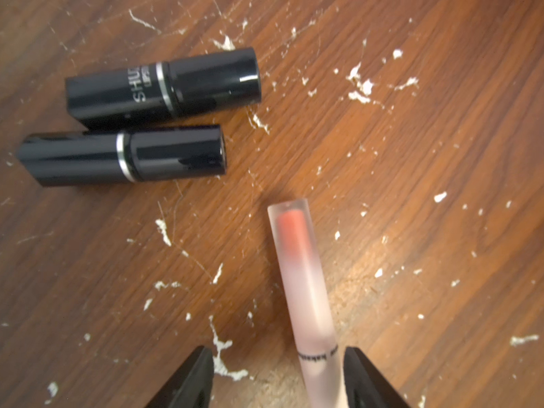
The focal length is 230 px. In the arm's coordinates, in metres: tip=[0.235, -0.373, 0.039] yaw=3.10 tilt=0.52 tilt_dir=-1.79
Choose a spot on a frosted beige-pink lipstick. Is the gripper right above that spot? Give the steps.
Frosted beige-pink lipstick: pixel (305, 293)
Spot straight below the gripper: (271, 332)
Error right in the image ≈ 0.014 m
Error up in the image ≈ 0.022 m
Image right, in the arm's axes = (cos(yaw), sin(yaw)) = (cos(3.10), sin(3.10)) = (-0.999, 0.042)
Image up, in the arm's axes = (-sin(yaw), cos(yaw)) = (-0.042, -0.999)
Move = error right · image right + error up · image up = 0.014 · (-0.999, 0.042) + 0.022 · (-0.042, -0.999) = (-0.015, -0.021) m
New position = tip + move = (0.235, -0.373) + (-0.015, -0.021) = (0.220, -0.394) m
Length of the move = √((-0.015)² + (-0.021)²) = 0.026 m
Lined up (within 0.02 m)? 0.026 ≥ 0.02, so no
